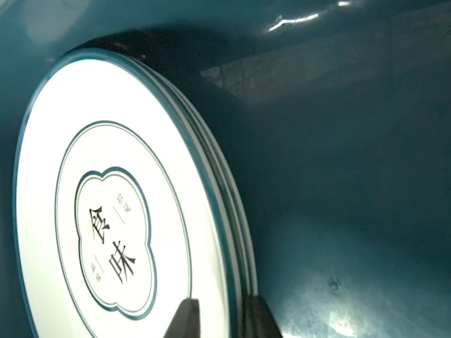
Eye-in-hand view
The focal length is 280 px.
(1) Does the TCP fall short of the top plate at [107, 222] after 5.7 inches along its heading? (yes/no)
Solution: no
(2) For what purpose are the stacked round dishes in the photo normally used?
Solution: They are normally used for serving or holding food.
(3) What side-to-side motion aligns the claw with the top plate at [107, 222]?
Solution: left: 2.6 inches
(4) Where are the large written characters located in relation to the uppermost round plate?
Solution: On the centre of its face
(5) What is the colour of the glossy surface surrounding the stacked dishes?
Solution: The glossy surface is dark teal.
